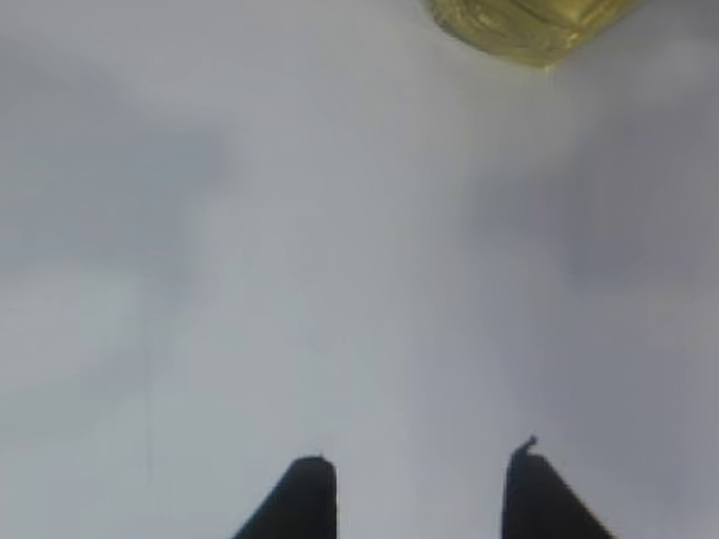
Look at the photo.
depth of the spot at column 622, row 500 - 31.2 cm
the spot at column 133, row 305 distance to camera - 28.8 cm
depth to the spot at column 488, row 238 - 30.8 cm
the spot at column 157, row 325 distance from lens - 28.9 cm
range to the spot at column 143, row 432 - 28.7 cm
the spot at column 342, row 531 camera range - 29.6 cm
